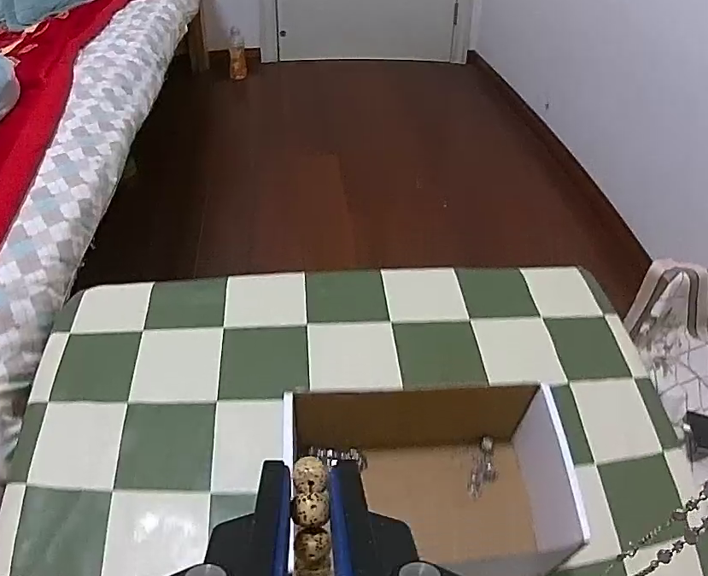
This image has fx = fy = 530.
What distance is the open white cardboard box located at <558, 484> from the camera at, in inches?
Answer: It's roughly 11.8 inches from the lens.
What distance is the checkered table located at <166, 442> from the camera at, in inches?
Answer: It's roughly 14.3 inches from the lens.
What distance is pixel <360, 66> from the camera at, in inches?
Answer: It's roughly 83.9 inches from the lens.
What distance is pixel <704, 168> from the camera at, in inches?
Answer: It's roughly 36.7 inches from the lens.
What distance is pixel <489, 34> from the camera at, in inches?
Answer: It's roughly 78.2 inches from the lens.
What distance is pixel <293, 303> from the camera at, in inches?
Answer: It's roughly 18.6 inches from the lens.
